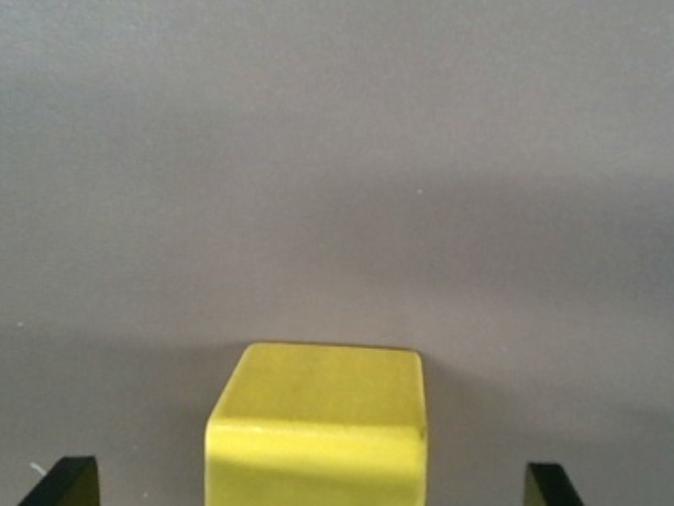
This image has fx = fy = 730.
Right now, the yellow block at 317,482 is 0.5 cm from the gripper tips.
